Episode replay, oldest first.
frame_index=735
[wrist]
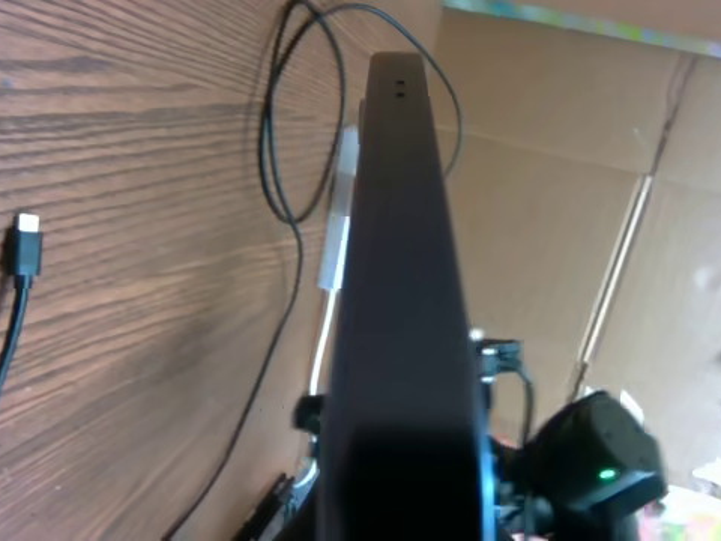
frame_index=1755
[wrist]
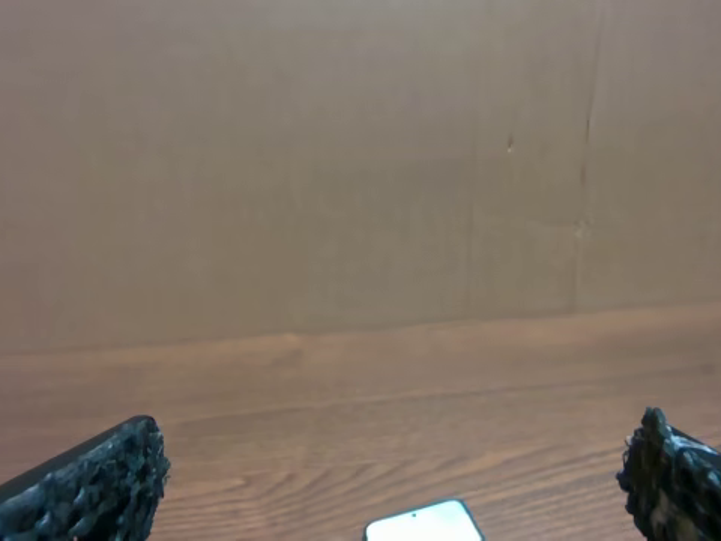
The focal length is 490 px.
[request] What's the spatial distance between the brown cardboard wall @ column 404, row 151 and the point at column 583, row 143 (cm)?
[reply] 22.4 centimeters
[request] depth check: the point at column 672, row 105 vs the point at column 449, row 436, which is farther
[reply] the point at column 672, row 105
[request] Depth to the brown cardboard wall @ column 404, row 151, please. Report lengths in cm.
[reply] 58.0 centimeters
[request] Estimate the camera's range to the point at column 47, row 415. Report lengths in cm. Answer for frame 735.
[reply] 27.4 centimeters
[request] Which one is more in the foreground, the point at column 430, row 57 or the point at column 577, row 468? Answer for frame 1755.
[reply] the point at column 577, row 468
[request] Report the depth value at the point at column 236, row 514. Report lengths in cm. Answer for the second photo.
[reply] 37.3 centimeters
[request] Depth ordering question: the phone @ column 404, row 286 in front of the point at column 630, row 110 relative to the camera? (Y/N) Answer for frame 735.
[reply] Y
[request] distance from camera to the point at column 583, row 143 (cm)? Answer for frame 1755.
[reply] 58.2 centimeters
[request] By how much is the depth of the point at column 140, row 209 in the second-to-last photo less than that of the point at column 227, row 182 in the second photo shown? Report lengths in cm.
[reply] 28.8 centimeters
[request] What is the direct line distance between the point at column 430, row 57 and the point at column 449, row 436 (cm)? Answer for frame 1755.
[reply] 40.8 centimeters
